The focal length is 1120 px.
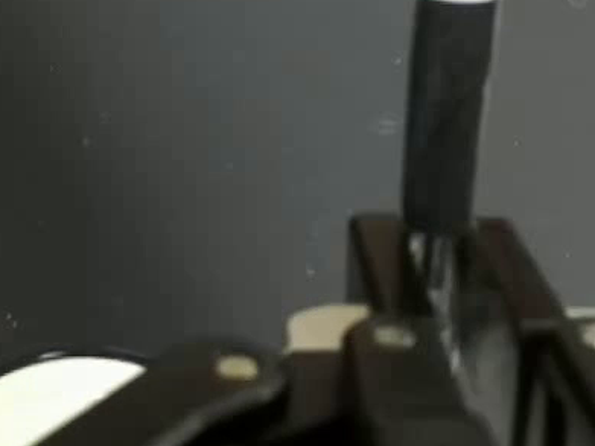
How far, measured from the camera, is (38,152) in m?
0.378

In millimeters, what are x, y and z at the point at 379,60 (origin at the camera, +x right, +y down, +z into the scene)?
(32, -64, 435)

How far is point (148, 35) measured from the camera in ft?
1.339

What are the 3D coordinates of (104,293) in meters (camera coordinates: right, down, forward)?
(-0.064, 0.023, 0.367)

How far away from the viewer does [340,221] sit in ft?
1.325

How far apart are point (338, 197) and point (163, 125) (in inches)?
2.70

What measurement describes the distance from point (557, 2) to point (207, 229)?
0.625 ft

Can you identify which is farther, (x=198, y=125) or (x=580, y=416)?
(x=198, y=125)

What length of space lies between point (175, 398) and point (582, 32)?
0.391m

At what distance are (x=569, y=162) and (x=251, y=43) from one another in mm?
134

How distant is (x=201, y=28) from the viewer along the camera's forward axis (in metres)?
0.416

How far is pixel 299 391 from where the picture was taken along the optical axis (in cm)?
12.8

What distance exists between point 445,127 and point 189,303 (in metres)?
0.230

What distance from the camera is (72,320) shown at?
1.183 ft

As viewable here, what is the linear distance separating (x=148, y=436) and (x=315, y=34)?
1.102 ft

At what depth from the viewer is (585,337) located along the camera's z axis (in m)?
0.131

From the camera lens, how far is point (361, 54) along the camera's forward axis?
0.433 meters

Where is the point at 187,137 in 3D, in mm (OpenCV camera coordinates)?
(-40, -31, 397)

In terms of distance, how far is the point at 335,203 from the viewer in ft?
1.332
